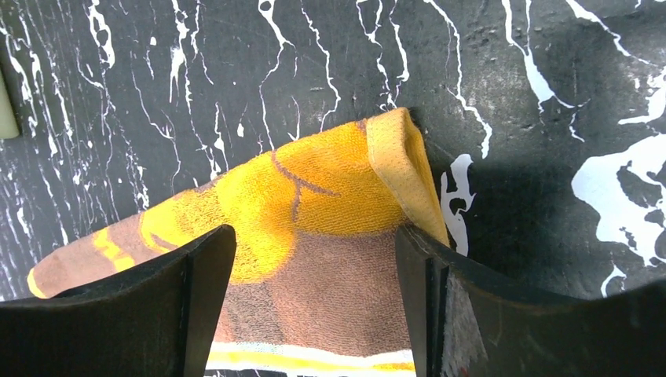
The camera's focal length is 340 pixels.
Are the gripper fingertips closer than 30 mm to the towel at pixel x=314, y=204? Yes
